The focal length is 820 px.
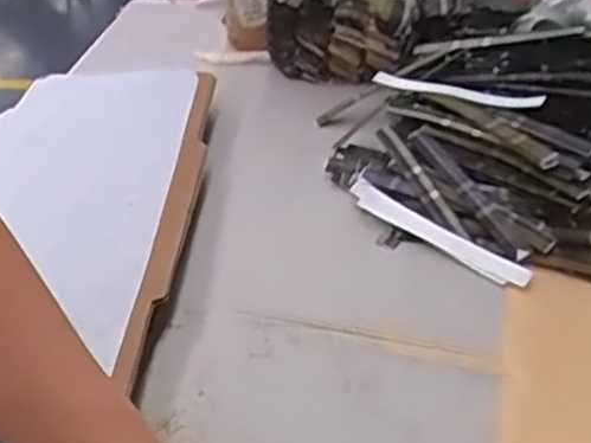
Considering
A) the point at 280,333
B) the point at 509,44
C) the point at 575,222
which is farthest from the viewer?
the point at 509,44

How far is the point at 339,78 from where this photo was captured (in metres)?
0.814

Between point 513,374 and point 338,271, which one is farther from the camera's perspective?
point 338,271

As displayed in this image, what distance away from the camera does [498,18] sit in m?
0.776

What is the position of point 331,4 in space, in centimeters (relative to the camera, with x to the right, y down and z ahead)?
(3.3, -20.5, 78.3)

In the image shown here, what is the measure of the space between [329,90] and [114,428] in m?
0.515

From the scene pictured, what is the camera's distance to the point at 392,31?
77.0cm

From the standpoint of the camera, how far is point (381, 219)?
632 millimetres

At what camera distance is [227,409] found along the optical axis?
501 mm

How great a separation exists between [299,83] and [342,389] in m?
0.387

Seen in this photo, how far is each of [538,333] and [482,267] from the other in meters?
0.065

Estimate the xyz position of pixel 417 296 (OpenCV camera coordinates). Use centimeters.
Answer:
(8.7, 5.4, 59.1)

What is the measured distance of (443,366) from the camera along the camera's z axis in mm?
522

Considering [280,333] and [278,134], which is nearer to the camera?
[280,333]

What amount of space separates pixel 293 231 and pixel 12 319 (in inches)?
12.89

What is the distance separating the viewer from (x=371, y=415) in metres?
0.488

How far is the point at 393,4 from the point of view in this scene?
0.775 m

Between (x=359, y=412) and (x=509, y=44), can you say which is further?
(x=509, y=44)

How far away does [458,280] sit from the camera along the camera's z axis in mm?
595

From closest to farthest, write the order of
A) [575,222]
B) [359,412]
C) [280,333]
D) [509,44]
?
[359,412] < [280,333] < [575,222] < [509,44]

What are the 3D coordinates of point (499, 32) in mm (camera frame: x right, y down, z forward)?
(181, -169, 754)

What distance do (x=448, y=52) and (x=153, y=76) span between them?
27.5cm

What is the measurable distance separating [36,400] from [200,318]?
23.4cm
